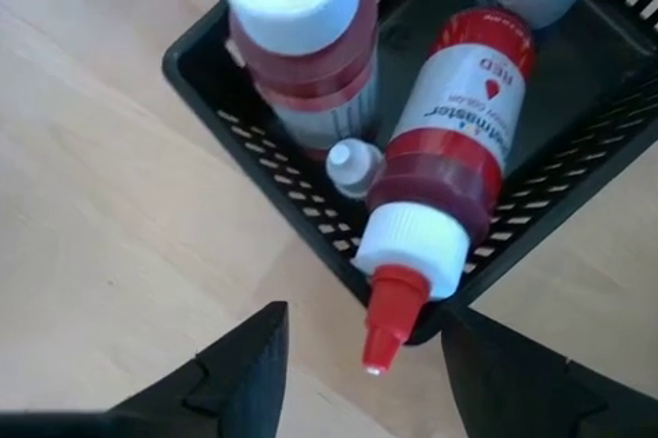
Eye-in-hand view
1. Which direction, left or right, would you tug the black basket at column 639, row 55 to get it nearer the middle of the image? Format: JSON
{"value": "left"}
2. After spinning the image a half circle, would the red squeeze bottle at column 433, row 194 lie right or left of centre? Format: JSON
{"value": "left"}
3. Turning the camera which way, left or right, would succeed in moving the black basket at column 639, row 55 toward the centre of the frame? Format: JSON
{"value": "right"}
